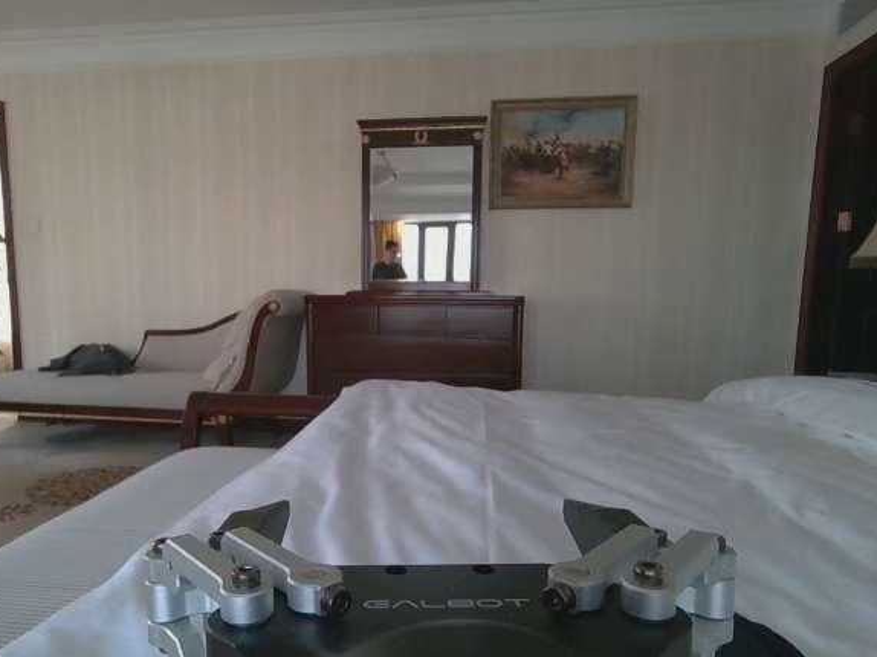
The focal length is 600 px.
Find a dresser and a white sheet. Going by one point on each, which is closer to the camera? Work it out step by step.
Dresser: at (367, 335), depth ≈ 318.9 cm
White sheet: at (411, 472), depth ≈ 89.2 cm
Compare the depths: 89.2 < 318.9
Closer to the camera: white sheet
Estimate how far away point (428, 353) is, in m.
3.16
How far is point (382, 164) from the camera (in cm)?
348.0
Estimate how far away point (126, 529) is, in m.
1.11
